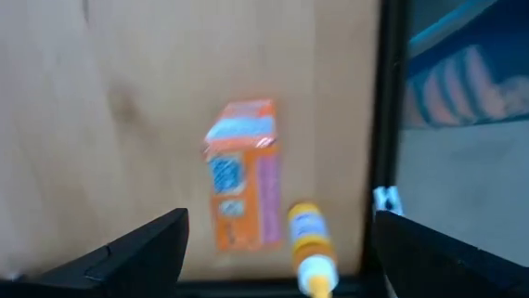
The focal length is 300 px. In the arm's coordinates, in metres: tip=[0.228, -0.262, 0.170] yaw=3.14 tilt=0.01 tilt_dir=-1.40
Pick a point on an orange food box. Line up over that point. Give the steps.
Orange food box: pixel (245, 174)
Where the gripper would land: (272, 174)
Offset right in the image ≈ -0.014 m
Offset up in the image ≈ 0.000 m
Image right, in the arm's axes = (cos(yaw), sin(yaw)) = (cos(3.14), sin(3.14)) = (-1.000, 0.002)
Image up, in the arm's axes = (-sin(yaw), cos(yaw)) = (-0.002, -1.000)
Move = offset right · image right + offset up · image up = -0.014 · (-1.000, 0.002) + 0.000 · (-0.002, -1.000) = (0.014, 0.000) m
Goal = tip + move = (0.228, -0.262) + (0.014, 0.000) = (0.242, -0.262) m
Distance to move = √(0.014² + 0.000²) = 0.014 m
Lined up already (within 0.02 m)? 0.014 < 0.02, so yes
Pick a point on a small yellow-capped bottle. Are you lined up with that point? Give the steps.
Small yellow-capped bottle: pixel (310, 252)
Where the gripper would land: (272, 174)
Offset right in the image ≈ 0.034 m
Offset up in the image ≈ -0.084 m
Image right, in the arm's axes = (cos(yaw), sin(yaw)) = (cos(3.14), sin(3.14)) = (-1.000, 0.002)
Image up, in the arm's axes = (-sin(yaw), cos(yaw)) = (-0.002, -1.000)
Move = offset right · image right + offset up · image up = 0.034 · (-1.000, 0.002) + (-0.084) · (-0.002, -1.000) = (-0.034, 0.084) m
Goal = tip + move = (0.228, -0.262) + (-0.034, 0.084) = (0.194, -0.178) m
Distance to move = √((-0.034)² + 0.084²) = 0.091 m
Lined up (within 0.02 m)? 0.091 ≥ 0.02, so no
